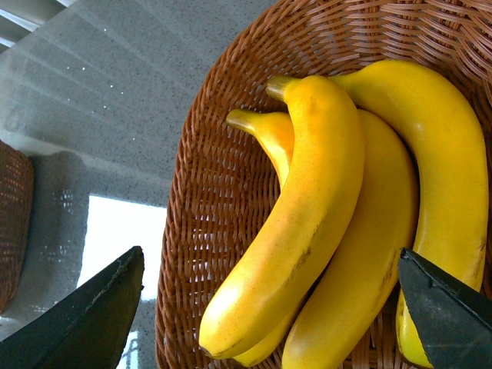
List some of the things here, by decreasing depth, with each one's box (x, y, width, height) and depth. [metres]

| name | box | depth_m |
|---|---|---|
| brown wicker basket | [0, 141, 34, 172] | 0.470 |
| brown wicker basket | [156, 0, 336, 369] | 0.261 |
| yellow banana | [226, 109, 68, 79] | 0.217 |
| yellow banana | [233, 306, 66, 61] | 0.177 |
| yellow banana | [282, 109, 136, 260] | 0.165 |
| yellow banana | [330, 60, 158, 307] | 0.160 |
| yellow banana | [199, 76, 165, 283] | 0.155 |

